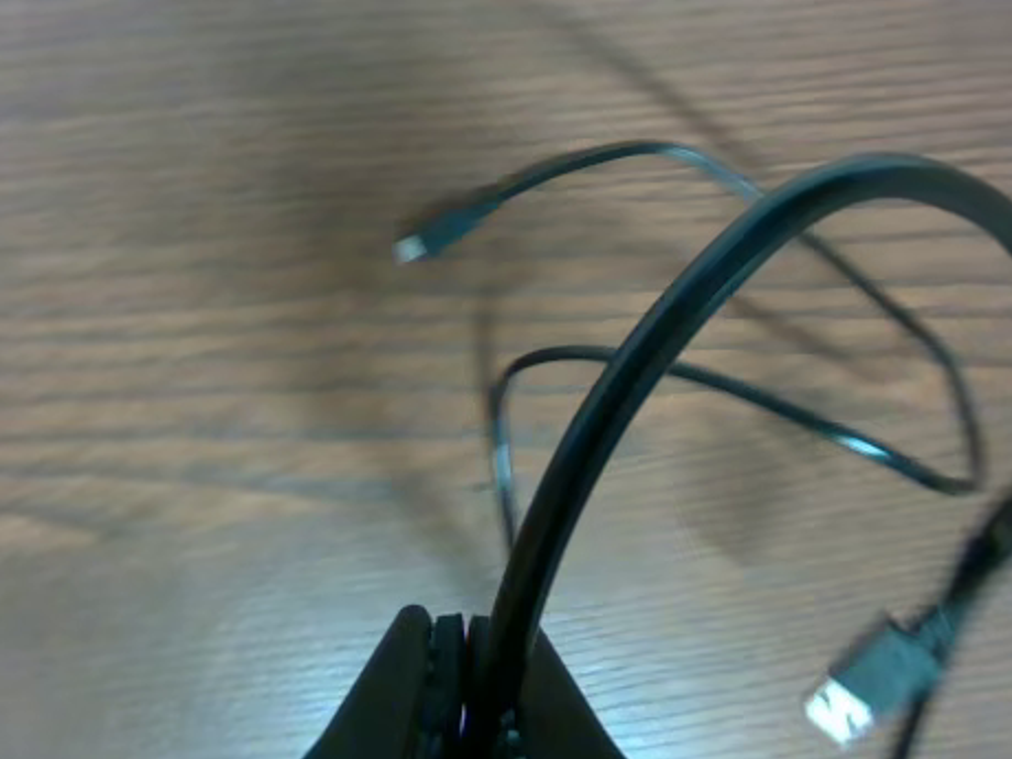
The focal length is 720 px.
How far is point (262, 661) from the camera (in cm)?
22.6
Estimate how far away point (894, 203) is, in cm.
25.5
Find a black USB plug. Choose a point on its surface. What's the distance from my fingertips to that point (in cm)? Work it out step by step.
Where the fingertips would meet: at (459, 647), depth ~ 9.5 cm
Black USB plug: at (885, 676), depth ~ 24.0 cm
Ahead = object depth - fingertip depth = 24.0 - 9.5 = 14.5 cm
Right of the fingertips ~ 14.3 cm
Down from the fingertips ~ 6.2 cm
Straight-line distance = sqrt(ahead**2 + right**2 + down**2) = sqrt(14.5**2 + 14.3**2 + 6.2**2) = 21.3 cm
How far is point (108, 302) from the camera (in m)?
0.233
